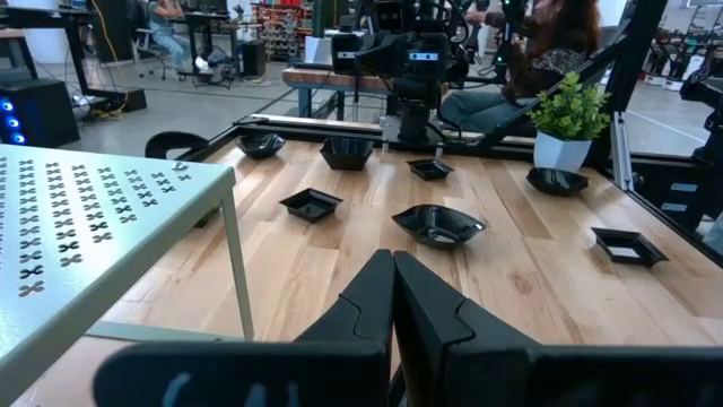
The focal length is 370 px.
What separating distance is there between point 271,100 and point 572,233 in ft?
15.881

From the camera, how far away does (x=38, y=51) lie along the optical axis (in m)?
3.949

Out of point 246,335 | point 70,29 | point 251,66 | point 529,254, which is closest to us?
point 246,335

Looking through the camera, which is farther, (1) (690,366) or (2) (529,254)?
(2) (529,254)

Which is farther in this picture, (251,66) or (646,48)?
(251,66)

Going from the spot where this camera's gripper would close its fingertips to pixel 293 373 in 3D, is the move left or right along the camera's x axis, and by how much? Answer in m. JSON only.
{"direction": "left", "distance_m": 0.017}

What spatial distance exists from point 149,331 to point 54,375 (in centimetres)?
6.1

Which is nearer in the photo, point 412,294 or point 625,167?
point 412,294

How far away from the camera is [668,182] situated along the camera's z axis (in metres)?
0.719

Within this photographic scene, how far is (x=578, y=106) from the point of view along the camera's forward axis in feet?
1.962

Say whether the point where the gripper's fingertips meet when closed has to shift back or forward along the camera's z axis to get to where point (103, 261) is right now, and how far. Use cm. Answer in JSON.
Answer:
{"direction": "forward", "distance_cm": 2.1}

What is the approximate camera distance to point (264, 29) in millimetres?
5393

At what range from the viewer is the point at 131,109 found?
423.3 centimetres

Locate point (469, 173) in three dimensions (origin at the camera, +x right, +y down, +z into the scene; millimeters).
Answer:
(189, -60, 656)

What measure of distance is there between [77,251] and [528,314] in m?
0.341

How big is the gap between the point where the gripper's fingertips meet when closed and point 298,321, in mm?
230

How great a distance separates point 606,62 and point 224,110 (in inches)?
171.35

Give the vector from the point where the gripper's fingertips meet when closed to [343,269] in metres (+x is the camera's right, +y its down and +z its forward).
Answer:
(-0.031, 0.047, 0.275)

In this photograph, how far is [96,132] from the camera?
11.113 ft

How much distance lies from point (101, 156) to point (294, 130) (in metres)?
0.570

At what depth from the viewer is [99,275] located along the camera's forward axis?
0.409ft

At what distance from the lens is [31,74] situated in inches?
144.98

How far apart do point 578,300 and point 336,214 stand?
0.295m

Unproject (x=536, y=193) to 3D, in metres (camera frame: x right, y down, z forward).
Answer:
(0.279, -0.021, 0.590)

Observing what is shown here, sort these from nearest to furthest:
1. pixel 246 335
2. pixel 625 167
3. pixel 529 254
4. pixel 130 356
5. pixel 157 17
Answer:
1. pixel 130 356
2. pixel 246 335
3. pixel 529 254
4. pixel 625 167
5. pixel 157 17

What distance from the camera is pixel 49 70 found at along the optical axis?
4.061 m

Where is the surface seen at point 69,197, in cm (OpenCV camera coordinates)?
(-14.1, -0.5, 17.3)
